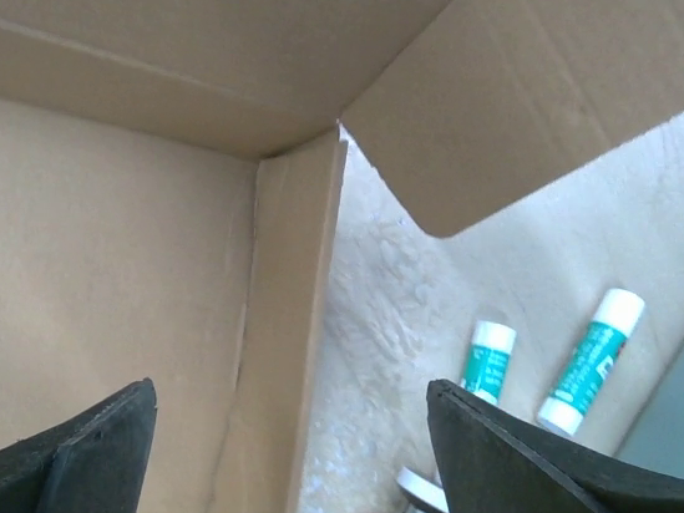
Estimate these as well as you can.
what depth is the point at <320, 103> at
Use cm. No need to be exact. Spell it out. nineteen centimetres
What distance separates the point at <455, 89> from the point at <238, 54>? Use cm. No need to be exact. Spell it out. six centimetres
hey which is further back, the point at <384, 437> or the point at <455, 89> the point at <384, 437>
